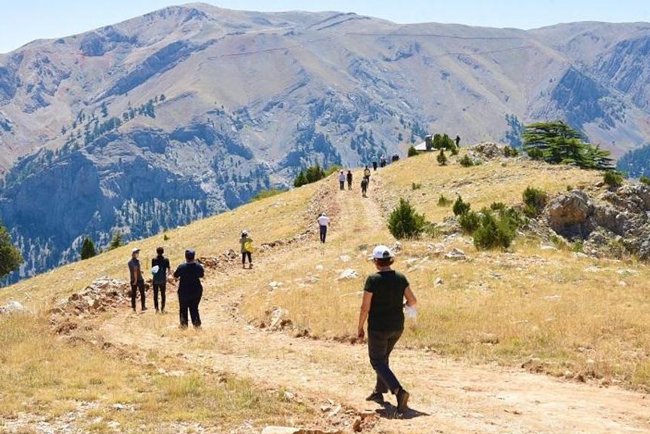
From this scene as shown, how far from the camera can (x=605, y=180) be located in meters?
36.7

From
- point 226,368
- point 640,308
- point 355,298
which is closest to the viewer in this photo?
point 226,368

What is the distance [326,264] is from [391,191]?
2700 cm

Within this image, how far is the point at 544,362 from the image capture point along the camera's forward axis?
13.7 metres

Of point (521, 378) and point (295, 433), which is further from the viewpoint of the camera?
point (521, 378)

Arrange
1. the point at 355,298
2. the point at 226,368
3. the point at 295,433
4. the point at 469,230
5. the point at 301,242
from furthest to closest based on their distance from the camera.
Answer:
the point at 301,242
the point at 469,230
the point at 355,298
the point at 226,368
the point at 295,433

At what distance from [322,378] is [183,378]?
2731 millimetres

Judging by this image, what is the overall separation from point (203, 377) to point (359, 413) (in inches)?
158

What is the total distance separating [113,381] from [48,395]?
48.6 inches

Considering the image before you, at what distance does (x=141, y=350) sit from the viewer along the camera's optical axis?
1587 cm

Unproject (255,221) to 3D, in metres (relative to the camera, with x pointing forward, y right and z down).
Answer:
(52.80, -5.69, 0.41)

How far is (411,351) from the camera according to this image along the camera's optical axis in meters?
15.5

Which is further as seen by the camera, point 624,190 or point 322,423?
point 624,190

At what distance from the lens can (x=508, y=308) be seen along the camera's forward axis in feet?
58.5

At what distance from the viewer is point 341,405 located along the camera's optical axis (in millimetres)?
10556

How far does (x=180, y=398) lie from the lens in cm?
1124

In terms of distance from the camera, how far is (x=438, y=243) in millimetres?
28710

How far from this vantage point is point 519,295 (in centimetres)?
1950

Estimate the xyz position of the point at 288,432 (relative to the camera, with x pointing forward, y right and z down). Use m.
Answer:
(8.93, -0.50, 2.97)

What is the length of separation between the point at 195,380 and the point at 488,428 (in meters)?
5.49

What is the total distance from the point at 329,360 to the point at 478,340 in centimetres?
378

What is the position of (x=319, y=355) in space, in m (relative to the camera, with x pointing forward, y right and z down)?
(15.08, -0.13, 3.22)

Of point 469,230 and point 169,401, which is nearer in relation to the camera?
point 169,401
